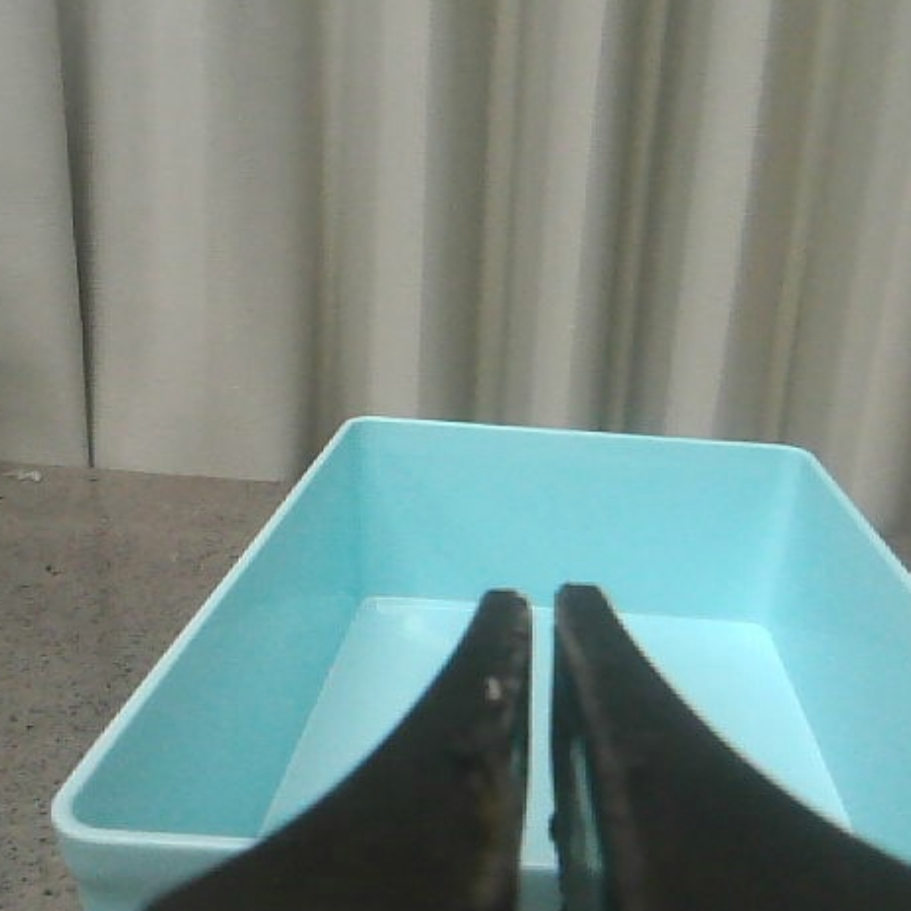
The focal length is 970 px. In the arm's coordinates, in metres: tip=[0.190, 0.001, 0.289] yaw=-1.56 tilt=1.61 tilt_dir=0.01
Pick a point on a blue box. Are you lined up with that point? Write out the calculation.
Blue box: pixel (750, 580)
Spot straight below the gripper: below the image
Error right in the image ~ 0.140 m
Error up in the image ~ 0.365 m
Image right, in the arm's axes = (cos(yaw), sin(yaw)) = (cos(-1.56), sin(-1.56)) = (0.011, -1.000)
Image up, in the arm's axes = (-sin(yaw), cos(yaw)) = (1.000, 0.011)
Move = error right * image right + error up * image up = 0.140 * (0.011, -1.000) + 0.365 * (1.000, 0.011) = (0.367, -0.136) m
Target = tip + move = (0.190, 0.001) + (0.367, -0.136) = (0.557, -0.135) m
Length of the move = sqrt(0.367**2 + (-0.136)**2) = 0.391 m
Lined up (within 0.02 m)? 0.391 >= 0.02, so no
